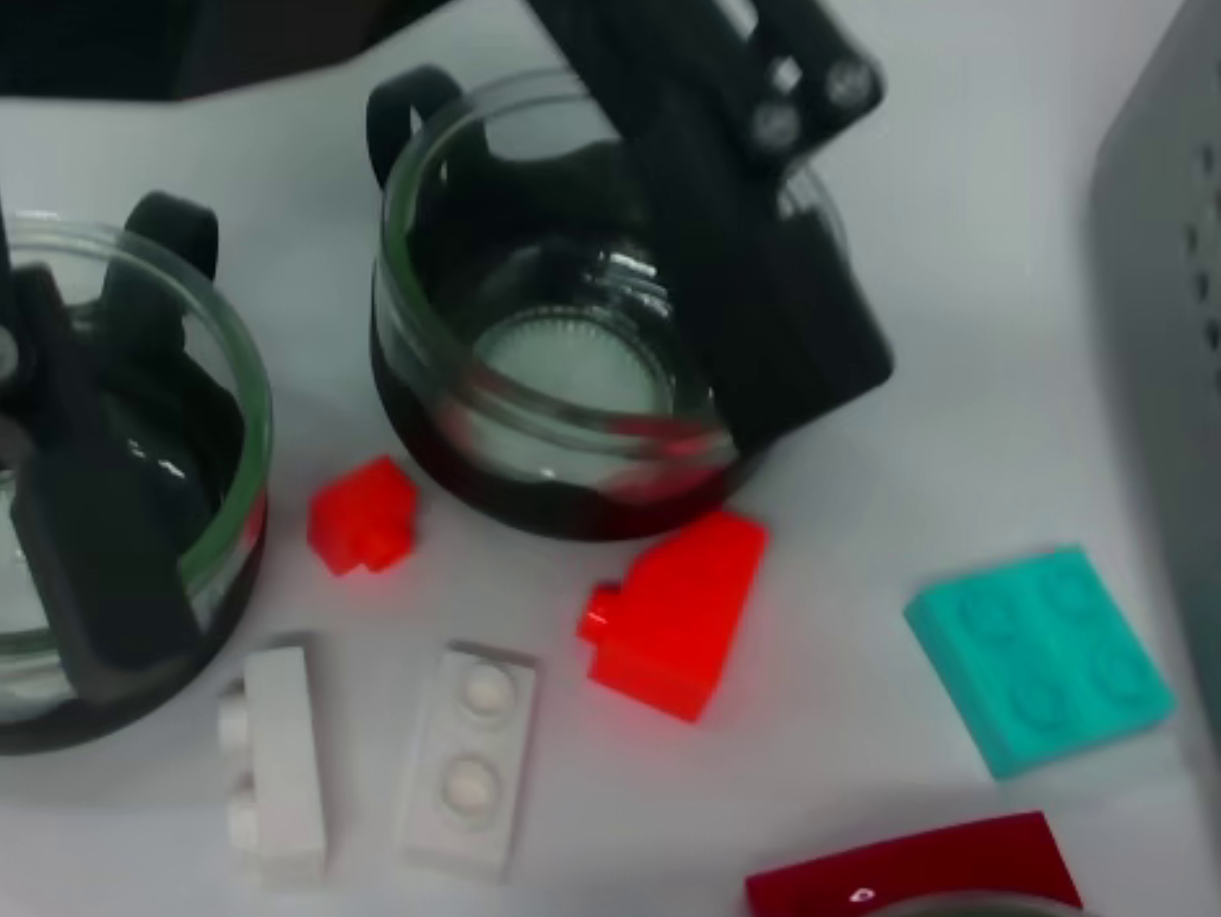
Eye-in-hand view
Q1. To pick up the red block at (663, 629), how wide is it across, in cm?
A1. The red block at (663, 629) has a width of 1.8 cm.

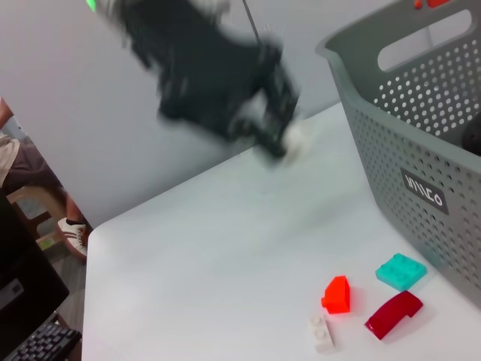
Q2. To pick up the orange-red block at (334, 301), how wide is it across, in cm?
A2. The orange-red block at (334, 301) has a width of 2.1 cm.

